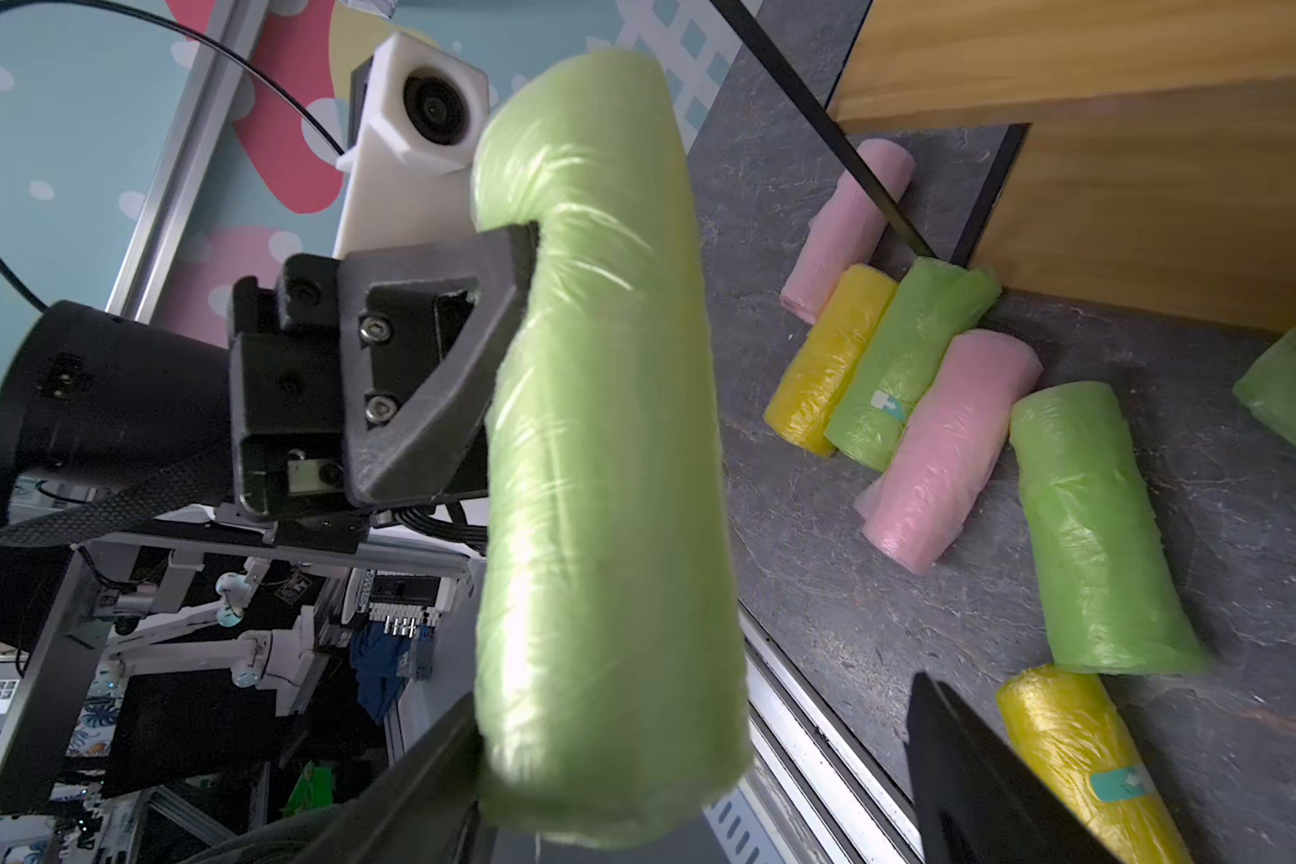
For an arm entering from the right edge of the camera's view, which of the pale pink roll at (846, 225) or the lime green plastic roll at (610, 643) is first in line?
the pale pink roll
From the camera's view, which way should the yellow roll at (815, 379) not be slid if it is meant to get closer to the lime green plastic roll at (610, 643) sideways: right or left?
right
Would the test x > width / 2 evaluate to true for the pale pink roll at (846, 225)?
yes
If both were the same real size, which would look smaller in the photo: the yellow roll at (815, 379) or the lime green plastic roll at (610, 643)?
the yellow roll
